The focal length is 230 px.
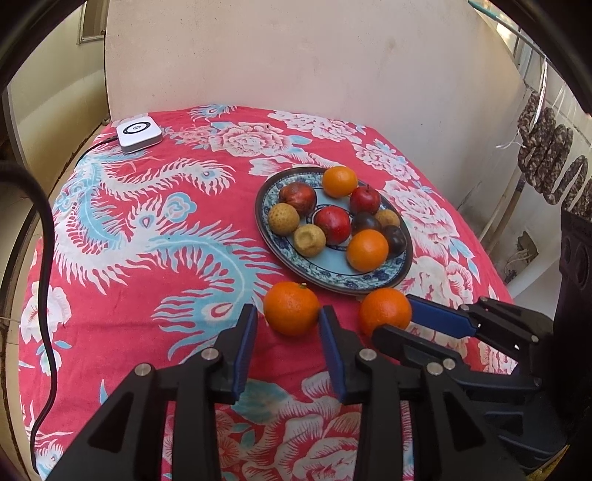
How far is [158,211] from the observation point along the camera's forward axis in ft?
0.572

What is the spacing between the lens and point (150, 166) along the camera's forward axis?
0.209m

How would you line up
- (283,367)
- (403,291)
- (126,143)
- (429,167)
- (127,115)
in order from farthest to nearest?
(429,167) > (127,115) > (126,143) > (403,291) > (283,367)

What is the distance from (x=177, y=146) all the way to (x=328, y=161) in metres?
0.200

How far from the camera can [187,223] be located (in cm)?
17.3

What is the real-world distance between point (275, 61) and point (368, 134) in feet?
0.803

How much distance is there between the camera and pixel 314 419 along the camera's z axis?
0.106 m

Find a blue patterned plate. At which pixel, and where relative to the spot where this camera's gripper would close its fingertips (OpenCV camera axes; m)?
(333, 285), offset (0.033, -0.013, 0.022)

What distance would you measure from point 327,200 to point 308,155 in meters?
0.099

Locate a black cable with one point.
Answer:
[44, 259]

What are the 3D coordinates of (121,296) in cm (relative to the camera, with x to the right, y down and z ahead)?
(-11.3, 3.0, 12.5)

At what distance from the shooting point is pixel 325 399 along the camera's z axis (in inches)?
4.53

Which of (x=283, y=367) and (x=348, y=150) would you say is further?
(x=348, y=150)

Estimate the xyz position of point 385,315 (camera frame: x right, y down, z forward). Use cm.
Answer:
(5.9, 3.6, 12.1)

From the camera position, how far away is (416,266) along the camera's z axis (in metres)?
0.199

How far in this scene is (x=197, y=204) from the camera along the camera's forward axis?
0.617 feet

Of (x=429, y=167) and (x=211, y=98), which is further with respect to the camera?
(x=429, y=167)

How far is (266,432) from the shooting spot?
0.097 meters

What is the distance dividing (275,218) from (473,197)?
114.7cm
